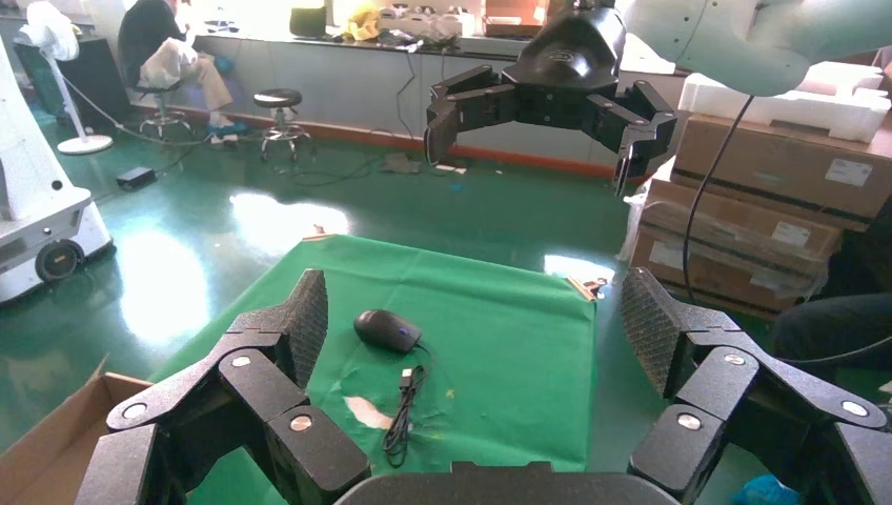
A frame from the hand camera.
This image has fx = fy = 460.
### How much jaw opening does the black mouse @ (385, 330) require?
A) 28 millimeters
B) 50 millimeters
B

### Estimate the camera's range to the black mouse @ (385, 330).
A) 307 millimeters
B) 652 millimeters
B

### Report the point-to-point distance between the brown cardboard box @ (812, 176) and the green cloth @ (503, 318).
A) 1493 millimeters
B) 712 millimeters
C) 3129 millimeters
A

